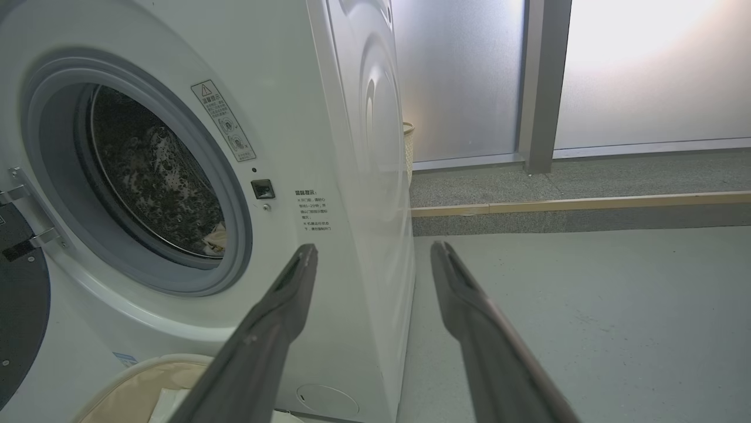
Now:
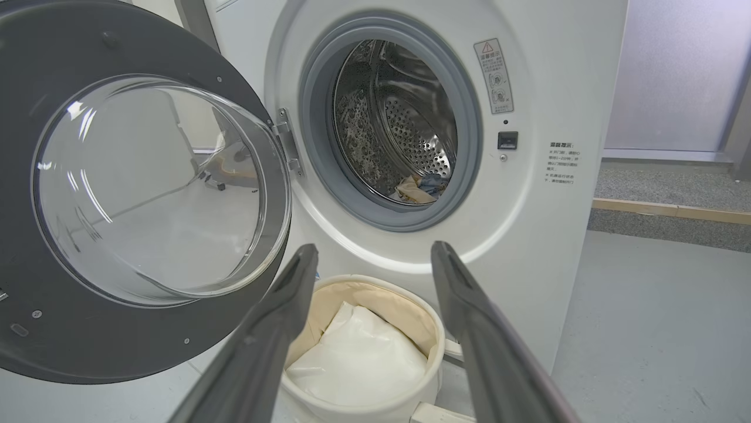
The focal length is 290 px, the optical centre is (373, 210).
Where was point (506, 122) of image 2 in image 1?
[254, 170]
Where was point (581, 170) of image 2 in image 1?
[332, 215]
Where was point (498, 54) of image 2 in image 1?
[218, 98]
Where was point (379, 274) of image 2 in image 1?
[191, 349]
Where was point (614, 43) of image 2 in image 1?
[315, 86]
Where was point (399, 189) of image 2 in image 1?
[207, 240]
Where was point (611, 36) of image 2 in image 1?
[309, 78]
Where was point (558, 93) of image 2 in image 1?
[284, 140]
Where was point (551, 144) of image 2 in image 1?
[296, 193]
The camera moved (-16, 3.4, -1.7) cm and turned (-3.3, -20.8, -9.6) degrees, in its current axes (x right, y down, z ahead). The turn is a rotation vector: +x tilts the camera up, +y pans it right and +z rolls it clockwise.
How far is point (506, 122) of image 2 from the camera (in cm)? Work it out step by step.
Match in image 1: (254, 170)
Lens distortion: small
Without the rotation = (254, 170) rotated by (3.3, 20.8, 9.6) degrees = (373, 147)
Parallax in x = 373 - 506 = -133 px
Pixels from centre = 373 - 373 = 0 px
Depth = (focal length * move right - pixels from centre * move ahead) / parallax = (290 * (-16) - 0 * (-1.7)) / (-133) = (-4640 - 0) / (-133) = -4640 / (-133) = 34.9 cm
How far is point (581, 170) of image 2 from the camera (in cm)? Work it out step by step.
Match in image 1: (332, 215)
Lens distortion: small
Without the rotation = (332, 215) rotated by (3.3, 20.8, 9.6) degrees = (439, 200)
Parallax in x = 439 - 581 = -142 px
Pixels from centre = 439 - 373 = 66 px
Depth = (focal length * move right - pixels from centre * move ahead) / parallax = (290 * (-16) - 66 * (-1.7)) / (-142) = (-4640 - (-112.2)) / (-142) = -4527.8 / (-142) = 31.9 cm
